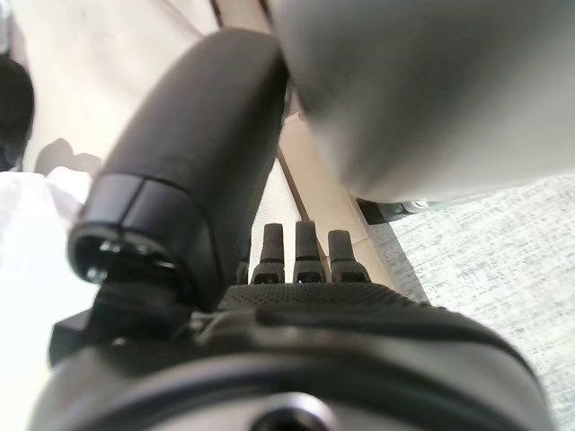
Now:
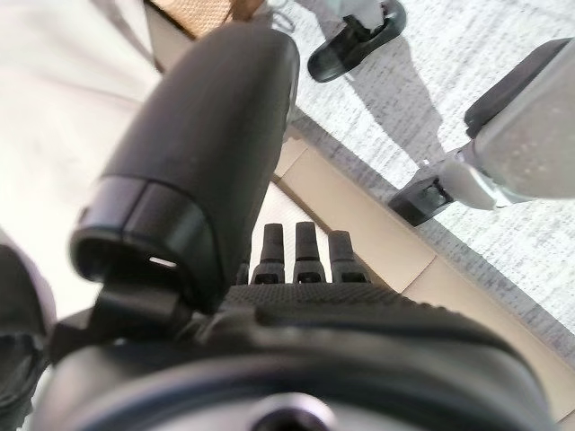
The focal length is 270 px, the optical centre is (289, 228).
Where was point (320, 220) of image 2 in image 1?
hidden
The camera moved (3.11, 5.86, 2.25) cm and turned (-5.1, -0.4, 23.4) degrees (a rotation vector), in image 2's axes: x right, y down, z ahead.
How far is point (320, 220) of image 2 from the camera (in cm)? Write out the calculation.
Same point in image 1: hidden, so can't triangulate
Depth by eye: about 28.0 cm
